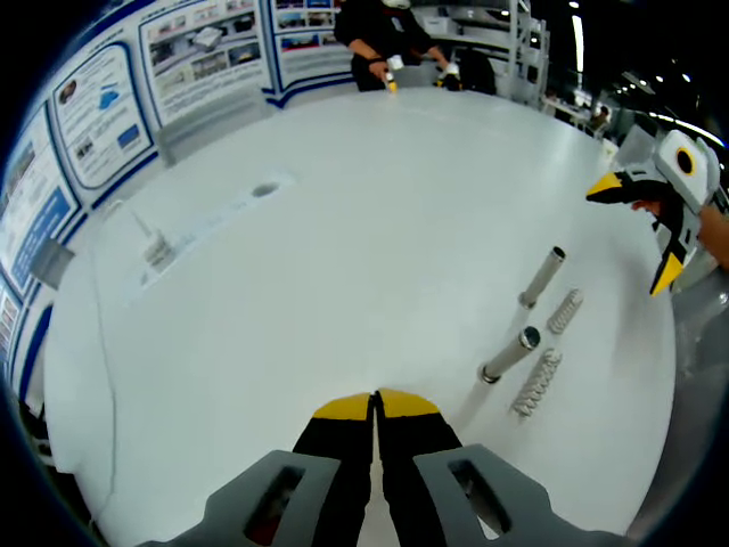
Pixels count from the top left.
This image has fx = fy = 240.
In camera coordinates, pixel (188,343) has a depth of 0.16 meters.
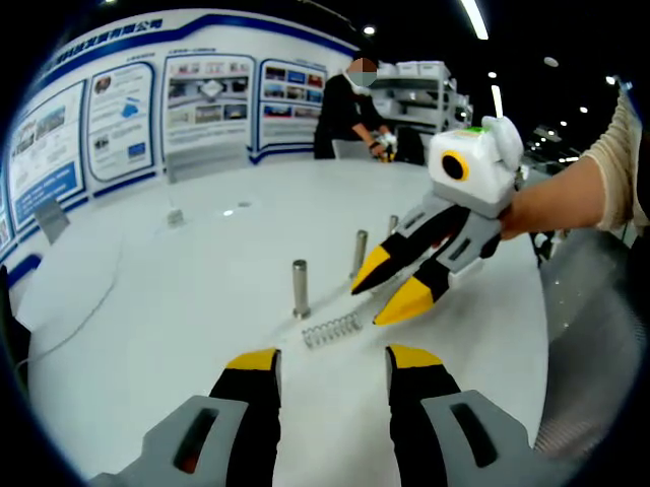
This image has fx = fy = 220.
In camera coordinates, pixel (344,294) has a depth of 0.22 meters.
